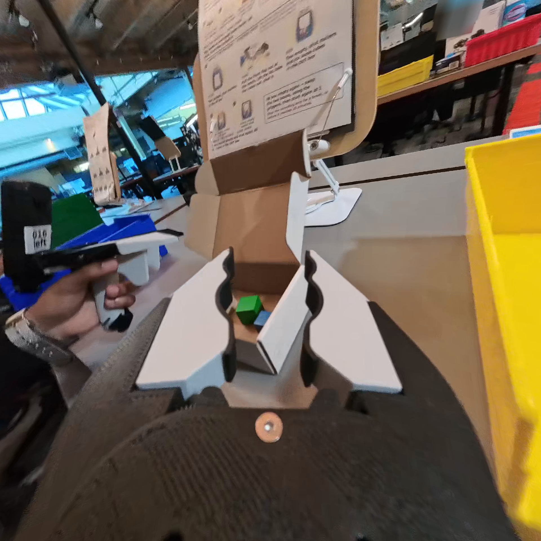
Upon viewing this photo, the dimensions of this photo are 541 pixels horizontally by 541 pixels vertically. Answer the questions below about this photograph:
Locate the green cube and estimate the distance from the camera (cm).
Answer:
(248,308), 26.6 cm

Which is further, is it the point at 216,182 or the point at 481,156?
the point at 216,182

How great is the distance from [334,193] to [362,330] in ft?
1.50

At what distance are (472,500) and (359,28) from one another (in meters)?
0.42

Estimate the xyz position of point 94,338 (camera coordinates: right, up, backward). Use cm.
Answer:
(-28.3, -10.9, -36.5)

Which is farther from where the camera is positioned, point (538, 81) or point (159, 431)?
point (538, 81)

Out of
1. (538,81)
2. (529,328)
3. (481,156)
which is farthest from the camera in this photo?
(538,81)

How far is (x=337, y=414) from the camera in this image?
5.2cm

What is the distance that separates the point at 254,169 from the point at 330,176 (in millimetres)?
204

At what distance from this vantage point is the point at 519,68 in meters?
2.80

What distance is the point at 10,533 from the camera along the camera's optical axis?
0.65m

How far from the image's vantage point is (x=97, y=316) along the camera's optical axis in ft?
1.00

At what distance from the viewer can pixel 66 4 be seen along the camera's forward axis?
3.67 metres

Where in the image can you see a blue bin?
[132,231]

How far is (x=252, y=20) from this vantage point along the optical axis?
1.166 feet

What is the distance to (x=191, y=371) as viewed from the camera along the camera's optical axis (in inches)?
2.56

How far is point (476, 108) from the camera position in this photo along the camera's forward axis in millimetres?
3104

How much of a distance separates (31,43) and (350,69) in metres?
7.41

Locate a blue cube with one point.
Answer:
[262,320]

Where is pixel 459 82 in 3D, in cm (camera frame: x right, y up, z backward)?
(109.4, 108.6, -131.4)
